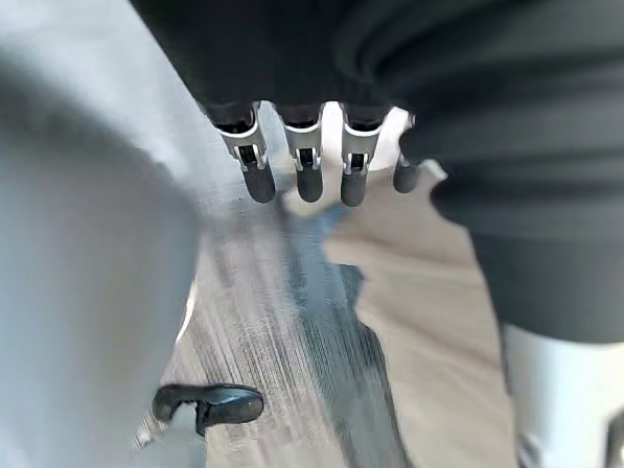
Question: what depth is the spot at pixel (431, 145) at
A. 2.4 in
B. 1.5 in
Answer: A.

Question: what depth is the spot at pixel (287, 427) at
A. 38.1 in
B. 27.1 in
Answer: B.

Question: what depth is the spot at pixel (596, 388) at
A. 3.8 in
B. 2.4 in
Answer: B.

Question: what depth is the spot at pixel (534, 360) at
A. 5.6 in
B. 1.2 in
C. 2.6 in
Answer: C.

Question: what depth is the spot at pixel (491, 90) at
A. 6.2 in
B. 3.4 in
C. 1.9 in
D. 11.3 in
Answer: C.

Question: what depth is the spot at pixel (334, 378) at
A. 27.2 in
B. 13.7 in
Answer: A.

